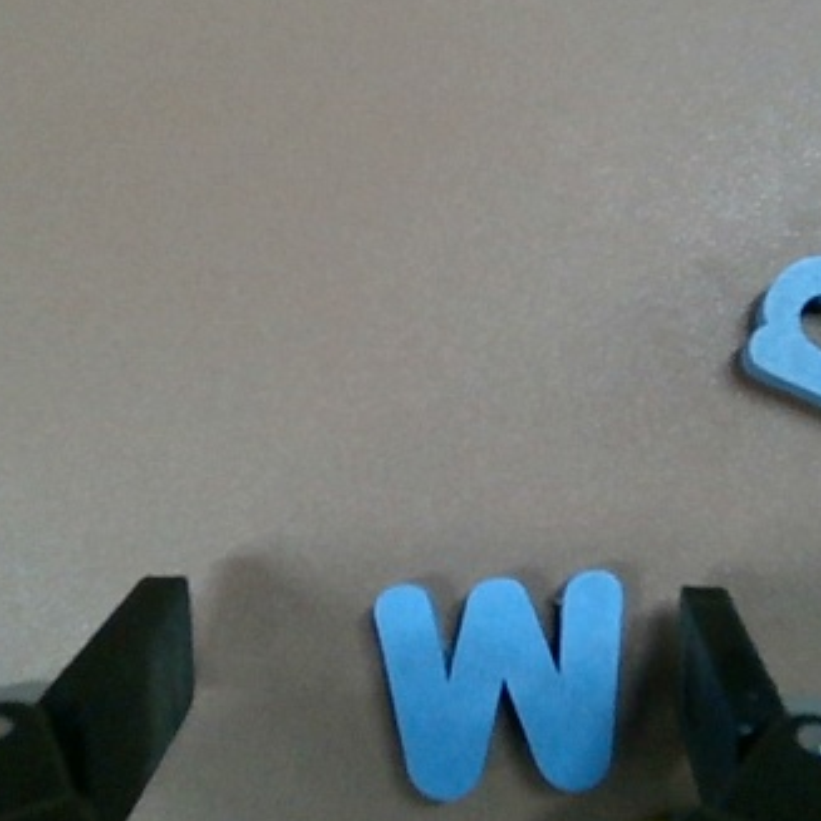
Which side of the fingers is the blue letter at [445, 706] on, and how far over? Answer in metres. -> 0.003 to the right
